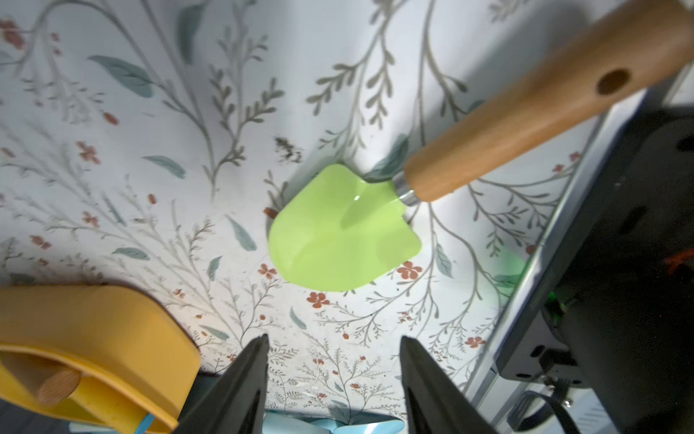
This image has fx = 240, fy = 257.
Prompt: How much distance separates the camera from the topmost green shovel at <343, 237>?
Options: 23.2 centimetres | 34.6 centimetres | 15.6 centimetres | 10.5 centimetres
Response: 15.6 centimetres

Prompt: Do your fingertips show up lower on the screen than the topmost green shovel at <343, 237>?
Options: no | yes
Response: yes

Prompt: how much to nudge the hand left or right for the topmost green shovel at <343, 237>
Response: Right by 0.3 centimetres.

